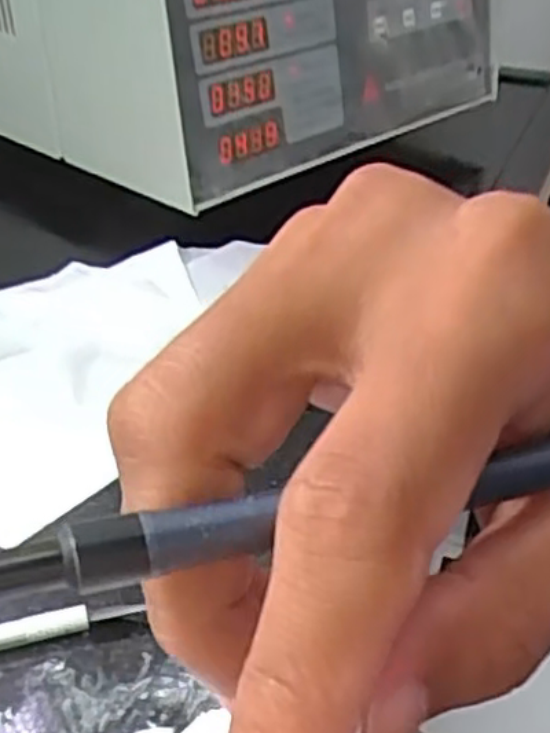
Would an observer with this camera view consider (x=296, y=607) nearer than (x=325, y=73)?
Yes

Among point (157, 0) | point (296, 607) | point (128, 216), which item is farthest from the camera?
point (128, 216)

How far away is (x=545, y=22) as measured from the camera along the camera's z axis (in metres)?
0.831

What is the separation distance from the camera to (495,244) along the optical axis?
4.62 inches

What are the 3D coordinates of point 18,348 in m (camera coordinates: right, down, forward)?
(-0.114, -0.006, 0.394)

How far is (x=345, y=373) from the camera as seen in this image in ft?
0.414

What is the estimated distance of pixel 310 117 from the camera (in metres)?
0.576

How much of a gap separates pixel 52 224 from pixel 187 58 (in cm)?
19.3

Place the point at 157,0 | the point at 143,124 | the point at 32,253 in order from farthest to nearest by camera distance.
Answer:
the point at 32,253, the point at 143,124, the point at 157,0

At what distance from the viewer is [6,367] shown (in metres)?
0.381

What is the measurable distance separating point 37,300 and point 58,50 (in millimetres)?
182

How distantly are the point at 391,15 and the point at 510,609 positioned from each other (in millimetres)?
554

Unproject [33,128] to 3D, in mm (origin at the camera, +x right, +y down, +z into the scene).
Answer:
(-159, -153, 605)

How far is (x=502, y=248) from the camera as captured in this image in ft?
0.384

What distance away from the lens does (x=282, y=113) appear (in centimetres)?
55.8

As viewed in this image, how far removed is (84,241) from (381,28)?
0.243m

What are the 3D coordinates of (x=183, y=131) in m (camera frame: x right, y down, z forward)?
(-0.050, -0.126, 0.501)

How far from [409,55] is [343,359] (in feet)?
1.815

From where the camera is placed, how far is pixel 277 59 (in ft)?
1.791

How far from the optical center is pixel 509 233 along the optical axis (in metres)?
0.118

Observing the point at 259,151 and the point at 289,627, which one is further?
the point at 259,151

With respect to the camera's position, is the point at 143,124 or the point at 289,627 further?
the point at 143,124
